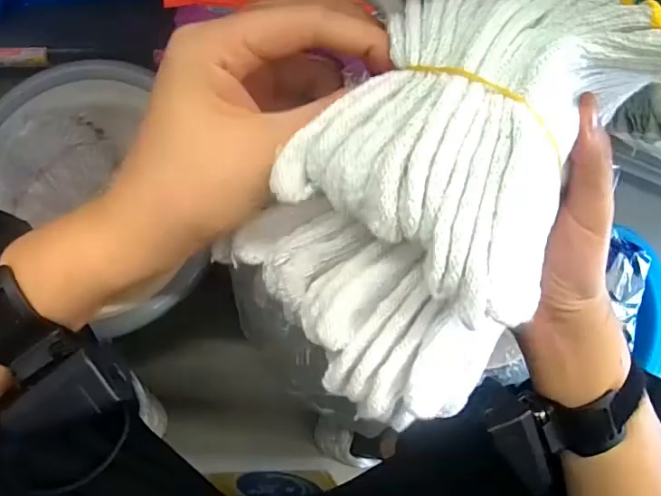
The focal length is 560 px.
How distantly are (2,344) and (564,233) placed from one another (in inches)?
10.73

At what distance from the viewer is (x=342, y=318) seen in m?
0.205

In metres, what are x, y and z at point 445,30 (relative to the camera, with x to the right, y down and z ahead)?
(0.045, -0.083, 0.196)

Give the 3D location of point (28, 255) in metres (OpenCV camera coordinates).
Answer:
(-0.133, 0.000, 0.221)

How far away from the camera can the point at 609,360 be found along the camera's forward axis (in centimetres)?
28.3

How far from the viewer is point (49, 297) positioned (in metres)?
0.220

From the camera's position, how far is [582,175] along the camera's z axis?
0.755 ft

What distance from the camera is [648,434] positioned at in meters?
0.292

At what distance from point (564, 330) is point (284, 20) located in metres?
0.211

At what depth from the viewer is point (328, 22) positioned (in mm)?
204

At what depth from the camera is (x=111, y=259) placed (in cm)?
22.1

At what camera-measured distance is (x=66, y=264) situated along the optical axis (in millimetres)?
220

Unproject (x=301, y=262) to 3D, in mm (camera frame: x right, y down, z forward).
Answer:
(-12, 6, 232)

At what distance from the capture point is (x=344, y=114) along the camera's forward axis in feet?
0.657
